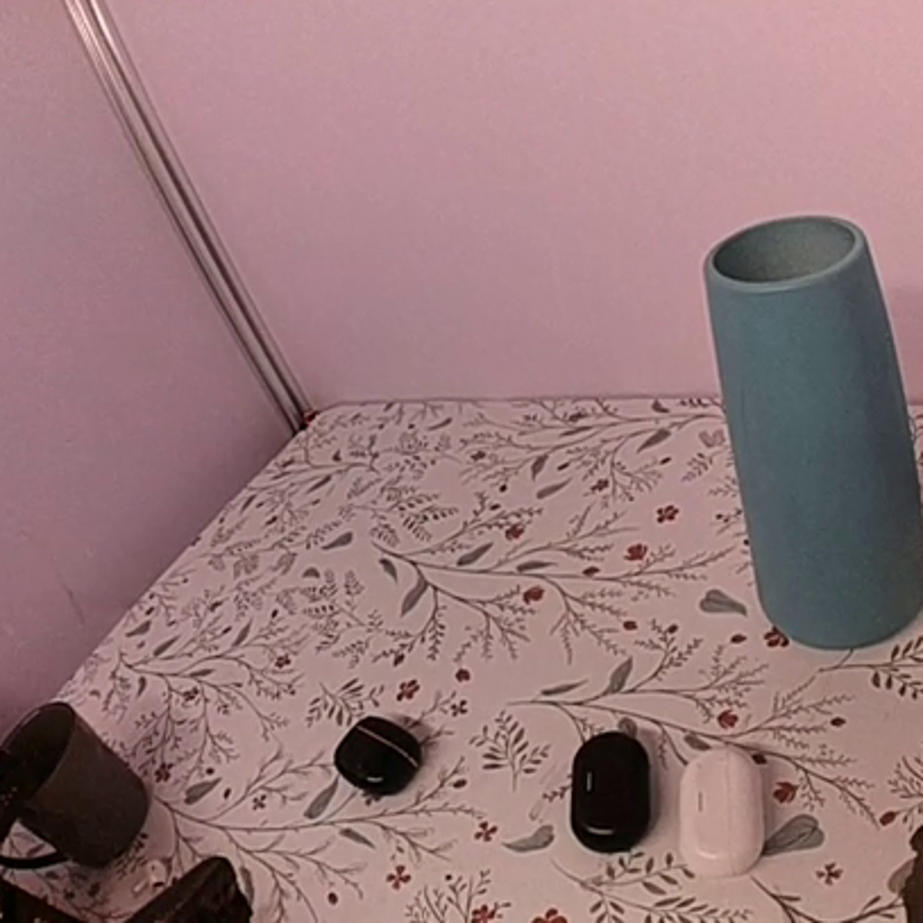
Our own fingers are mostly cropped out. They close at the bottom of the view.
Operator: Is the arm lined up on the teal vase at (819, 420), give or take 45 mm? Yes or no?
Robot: No.
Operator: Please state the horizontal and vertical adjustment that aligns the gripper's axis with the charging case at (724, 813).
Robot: The sideways and vertical offset from the gripper's axis to the charging case at (724, 813) is 7.0 cm to the right and 17.5 cm down.
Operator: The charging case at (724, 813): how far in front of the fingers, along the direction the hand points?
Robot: Looks like 17.3 cm.
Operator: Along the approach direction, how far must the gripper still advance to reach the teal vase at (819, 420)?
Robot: 22.9 cm in the pointing direction.
